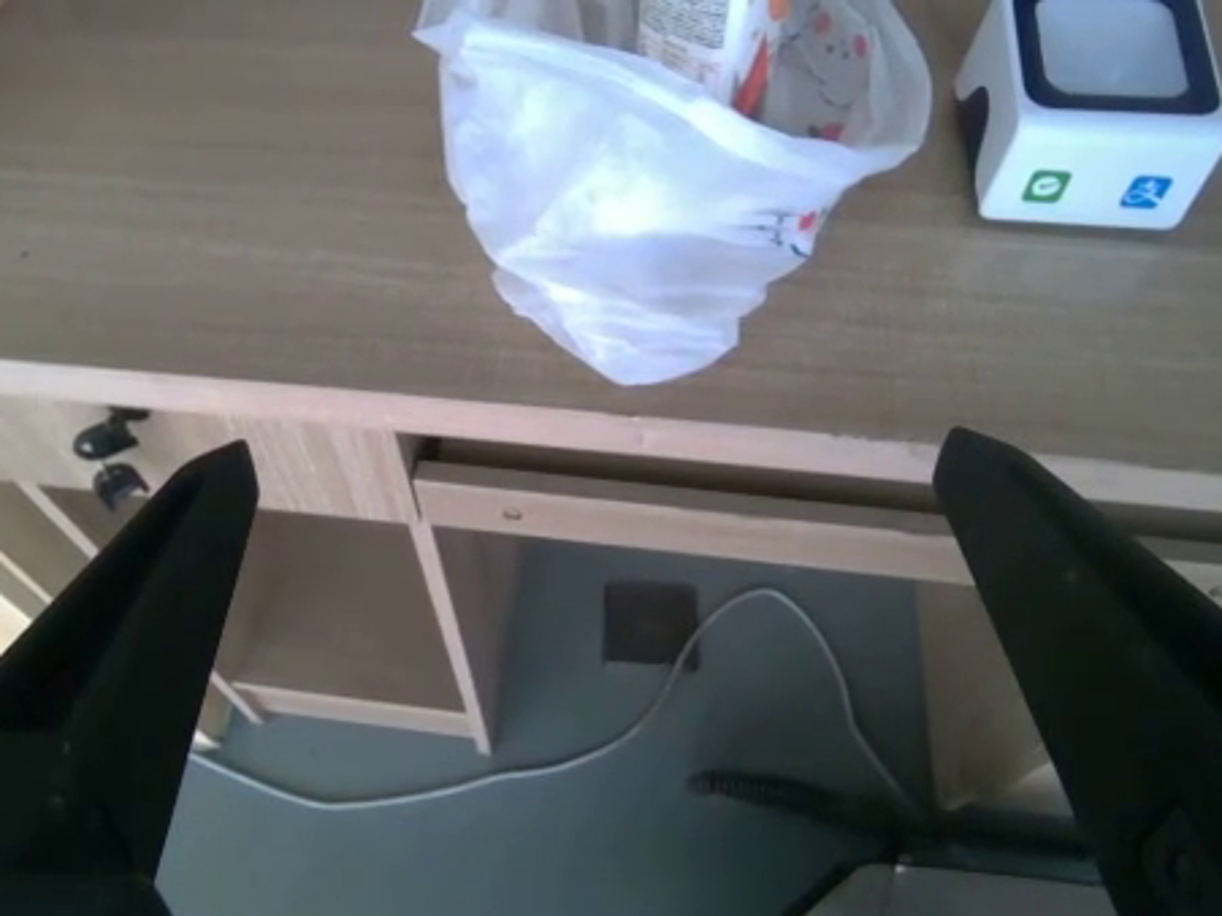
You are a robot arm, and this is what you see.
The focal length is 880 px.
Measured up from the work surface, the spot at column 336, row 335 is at 0.00 m.
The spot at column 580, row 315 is 0.05 m above the work surface.
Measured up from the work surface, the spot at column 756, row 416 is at 0.00 m.
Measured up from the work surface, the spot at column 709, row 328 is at 0.04 m.
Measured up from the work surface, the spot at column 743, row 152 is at 0.10 m.
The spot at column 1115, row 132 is 0.06 m above the work surface.
